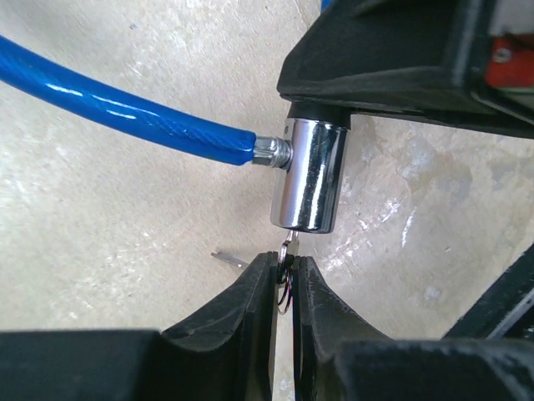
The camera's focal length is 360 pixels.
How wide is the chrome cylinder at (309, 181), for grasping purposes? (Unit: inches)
0.9
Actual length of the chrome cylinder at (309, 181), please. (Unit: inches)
1.5
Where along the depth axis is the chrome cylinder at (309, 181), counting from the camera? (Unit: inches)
5.0
